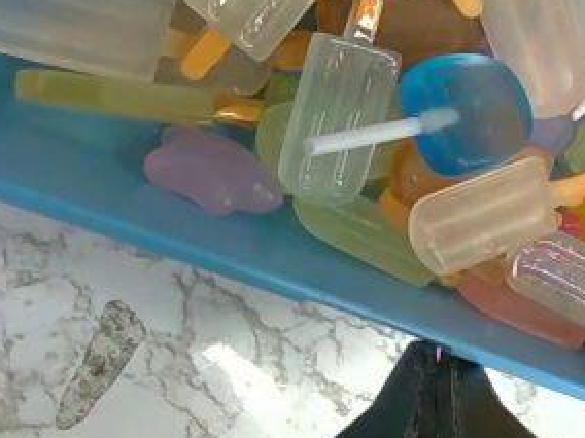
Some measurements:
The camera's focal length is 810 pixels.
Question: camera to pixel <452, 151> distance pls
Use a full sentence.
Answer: The distance from the camera to pixel <452, 151> is 129 millimetres.

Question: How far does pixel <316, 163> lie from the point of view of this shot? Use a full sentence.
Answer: Pixel <316, 163> is at a depth of 131 millimetres.

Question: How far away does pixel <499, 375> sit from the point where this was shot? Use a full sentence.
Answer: Measured from the camera, pixel <499, 375> is 180 millimetres away.

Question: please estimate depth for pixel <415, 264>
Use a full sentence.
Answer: The camera sees pixel <415, 264> at a depth of 142 millimetres.

